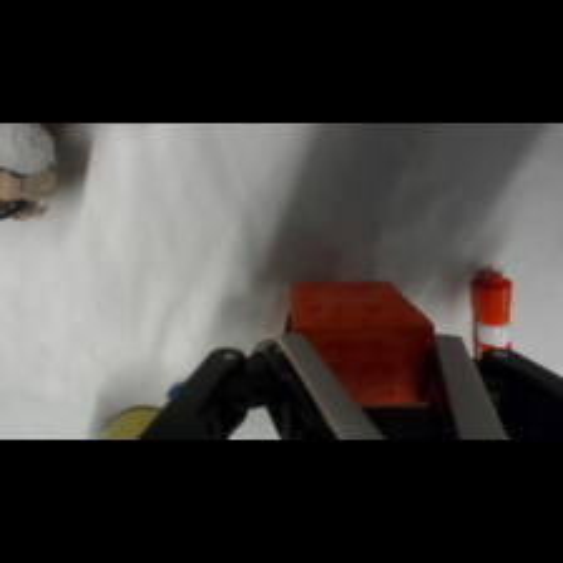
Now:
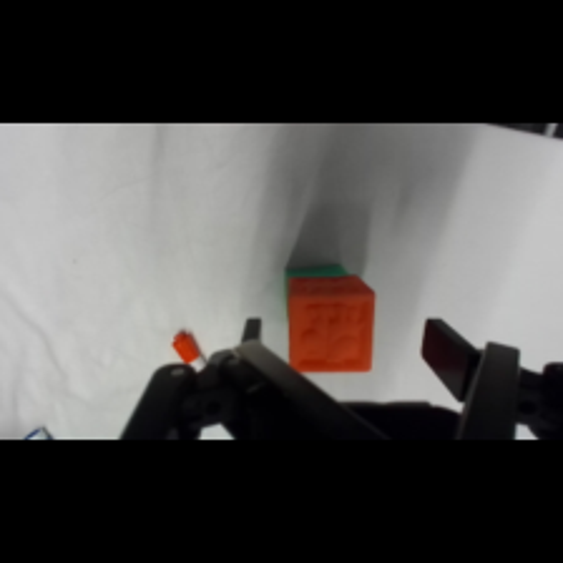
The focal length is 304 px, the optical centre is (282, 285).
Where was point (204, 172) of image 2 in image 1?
out of view
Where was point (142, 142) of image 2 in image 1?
out of view
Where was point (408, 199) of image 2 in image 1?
out of view
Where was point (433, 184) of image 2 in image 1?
out of view
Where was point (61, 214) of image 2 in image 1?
out of view
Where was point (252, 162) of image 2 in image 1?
out of view
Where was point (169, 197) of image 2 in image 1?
out of view
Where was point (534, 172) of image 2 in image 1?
out of view
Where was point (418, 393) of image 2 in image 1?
out of view
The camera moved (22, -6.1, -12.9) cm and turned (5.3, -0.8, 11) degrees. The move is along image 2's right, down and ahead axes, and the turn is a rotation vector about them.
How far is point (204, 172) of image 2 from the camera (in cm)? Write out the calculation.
In image 1: out of view, so can't triangulate
Depth by eye: about 26.6 cm
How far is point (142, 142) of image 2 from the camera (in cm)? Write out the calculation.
In image 1: out of view, so can't triangulate
Depth by eye: about 26.0 cm
